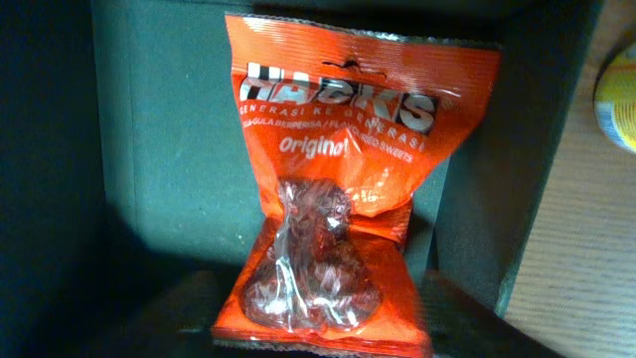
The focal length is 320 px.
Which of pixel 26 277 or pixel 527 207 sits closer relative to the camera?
pixel 527 207

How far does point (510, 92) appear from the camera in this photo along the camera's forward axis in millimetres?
116

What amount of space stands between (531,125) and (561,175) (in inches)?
3.50

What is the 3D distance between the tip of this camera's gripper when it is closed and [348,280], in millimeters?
43

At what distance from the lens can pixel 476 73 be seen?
0.421ft

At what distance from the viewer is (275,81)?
0.476 feet

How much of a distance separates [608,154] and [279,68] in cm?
16.9

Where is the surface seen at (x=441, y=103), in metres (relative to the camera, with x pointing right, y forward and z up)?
(0.053, 0.134, 0.031)

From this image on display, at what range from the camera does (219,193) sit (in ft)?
0.606

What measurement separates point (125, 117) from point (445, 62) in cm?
16.4

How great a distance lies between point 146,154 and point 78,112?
38 mm

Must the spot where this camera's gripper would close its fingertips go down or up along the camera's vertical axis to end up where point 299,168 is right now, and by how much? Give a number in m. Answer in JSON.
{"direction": "up", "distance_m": 0.038}

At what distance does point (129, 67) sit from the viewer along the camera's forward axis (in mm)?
170

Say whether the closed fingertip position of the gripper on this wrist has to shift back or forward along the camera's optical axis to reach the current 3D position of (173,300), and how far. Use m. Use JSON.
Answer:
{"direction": "back", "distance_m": 0.020}

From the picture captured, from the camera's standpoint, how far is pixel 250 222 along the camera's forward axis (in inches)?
7.39

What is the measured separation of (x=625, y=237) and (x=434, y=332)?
0.518 feet

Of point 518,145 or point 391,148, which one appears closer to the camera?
point 518,145

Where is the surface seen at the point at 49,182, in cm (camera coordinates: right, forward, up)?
(-12.1, 14.6, -0.2)

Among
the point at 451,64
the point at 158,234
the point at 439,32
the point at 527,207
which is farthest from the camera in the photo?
the point at 158,234

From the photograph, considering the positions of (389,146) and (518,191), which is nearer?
(518,191)

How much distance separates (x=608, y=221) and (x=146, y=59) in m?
0.259

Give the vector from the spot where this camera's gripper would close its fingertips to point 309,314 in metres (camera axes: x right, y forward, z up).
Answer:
(-0.002, 0.041, -0.023)

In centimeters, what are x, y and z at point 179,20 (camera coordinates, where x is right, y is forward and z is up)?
(-6.9, 16.2, 7.9)

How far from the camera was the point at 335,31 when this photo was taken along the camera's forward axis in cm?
13.2

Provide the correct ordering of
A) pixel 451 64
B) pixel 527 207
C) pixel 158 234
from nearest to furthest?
1. pixel 527 207
2. pixel 451 64
3. pixel 158 234

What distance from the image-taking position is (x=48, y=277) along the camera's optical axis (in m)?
0.151

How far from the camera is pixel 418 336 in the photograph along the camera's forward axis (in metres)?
0.136
